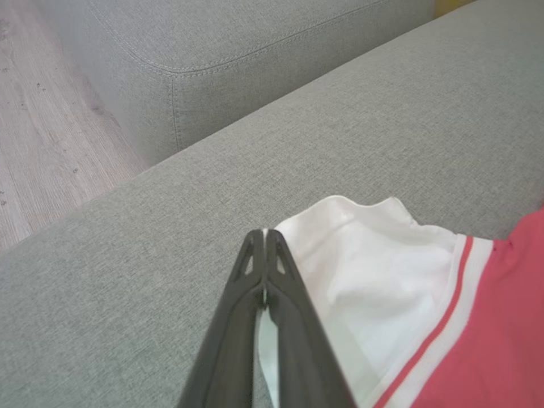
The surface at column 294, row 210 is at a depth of nineteen centimetres.
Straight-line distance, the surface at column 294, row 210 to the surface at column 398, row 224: seven centimetres.
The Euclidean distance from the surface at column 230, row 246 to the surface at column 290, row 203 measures five centimetres.
